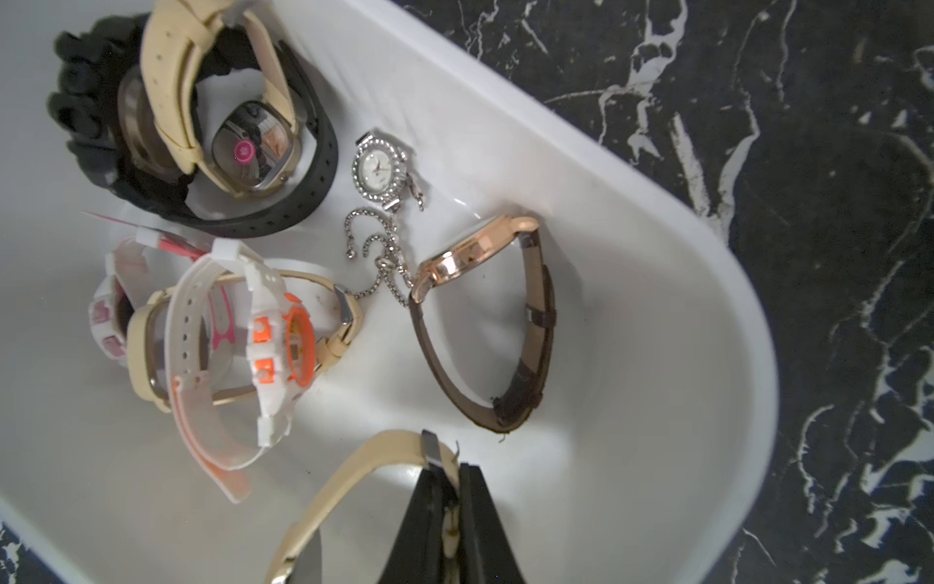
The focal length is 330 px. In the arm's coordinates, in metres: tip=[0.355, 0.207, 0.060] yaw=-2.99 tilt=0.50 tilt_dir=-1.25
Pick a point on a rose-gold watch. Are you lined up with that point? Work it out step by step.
Rose-gold watch: pixel (501, 418)
Spot straight below the gripper: (467, 423)
Gap right in the picture ≈ 0.013 m
Gap up in the picture ≈ 0.007 m
Picture right, in the arm's axes = (cos(yaw), sin(yaw)) = (cos(-2.99), sin(-2.99)) = (-0.989, -0.151)
Picture up, in the arm's axes = (-sin(yaw), cos(yaw)) = (0.151, -0.989)
Move = gap right · picture right + gap up · picture up = 0.013 · (-0.989, -0.151) + 0.007 · (0.151, -0.989) = (-0.012, -0.009) m
New position = tip + move = (0.355, 0.207) + (-0.012, -0.009) = (0.343, 0.198) m
Distance to move = √((-0.012)² + (-0.009)²) = 0.015 m
Lined up (within 0.02 m)? 0.015 < 0.02, so yes
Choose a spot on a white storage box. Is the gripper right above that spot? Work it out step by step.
White storage box: pixel (105, 469)
Spot straight below the gripper: (467, 423)
Gap right in the picture ≈ -0.122 m
Gap up in the picture ≈ -0.006 m
Picture right, in the arm's axes = (cos(yaw), sin(yaw)) = (cos(-2.99), sin(-2.99)) = (-0.989, -0.151)
Picture up, in the arm's axes = (-sin(yaw), cos(yaw)) = (0.151, -0.989)
Move = gap right · picture right + gap up · picture up = -0.122 · (-0.989, -0.151) + (-0.006) · (0.151, -0.989) = (0.120, 0.024) m
New position = tip + move = (0.355, 0.207) + (0.120, 0.024) = (0.475, 0.231) m
Distance to move = √(0.120² + 0.024²) = 0.122 m
Lined up (within 0.02 m)? 0.122 ≥ 0.02, so no
